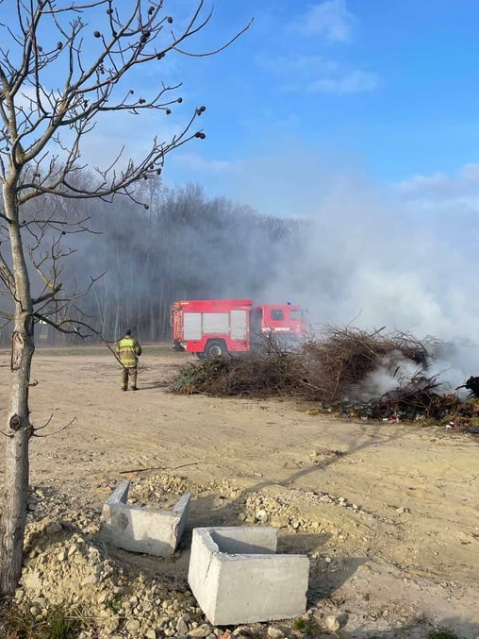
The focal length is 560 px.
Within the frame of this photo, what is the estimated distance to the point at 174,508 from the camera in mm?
4574

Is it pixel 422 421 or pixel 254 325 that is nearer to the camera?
pixel 422 421

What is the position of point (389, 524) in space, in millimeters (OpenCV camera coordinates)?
(1355, 1842, 5046)

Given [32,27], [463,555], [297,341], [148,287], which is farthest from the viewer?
[148,287]

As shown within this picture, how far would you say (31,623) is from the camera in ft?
10.6

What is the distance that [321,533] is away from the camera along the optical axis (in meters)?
4.70

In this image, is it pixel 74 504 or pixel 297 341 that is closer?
pixel 74 504

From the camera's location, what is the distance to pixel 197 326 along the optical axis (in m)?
21.6

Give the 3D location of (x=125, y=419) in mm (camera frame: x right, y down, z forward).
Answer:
(-1987, 1749, 9855)

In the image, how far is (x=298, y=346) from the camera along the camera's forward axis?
43.1 feet

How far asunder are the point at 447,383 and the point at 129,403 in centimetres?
637

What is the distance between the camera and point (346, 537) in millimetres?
4663

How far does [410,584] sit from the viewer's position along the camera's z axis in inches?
153

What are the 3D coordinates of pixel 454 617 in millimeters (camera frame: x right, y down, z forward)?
(1333, 1843, 3472)

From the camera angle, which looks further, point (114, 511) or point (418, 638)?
point (114, 511)

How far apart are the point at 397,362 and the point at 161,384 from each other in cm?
638

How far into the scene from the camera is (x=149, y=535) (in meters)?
4.25

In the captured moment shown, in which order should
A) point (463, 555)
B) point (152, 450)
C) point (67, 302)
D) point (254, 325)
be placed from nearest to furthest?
1. point (67, 302)
2. point (463, 555)
3. point (152, 450)
4. point (254, 325)

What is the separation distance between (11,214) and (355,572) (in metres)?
3.35

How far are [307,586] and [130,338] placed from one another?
31.9 ft

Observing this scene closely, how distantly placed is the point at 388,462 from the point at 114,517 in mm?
4037

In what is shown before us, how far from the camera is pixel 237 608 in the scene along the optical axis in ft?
10.8

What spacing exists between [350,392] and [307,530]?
698 centimetres
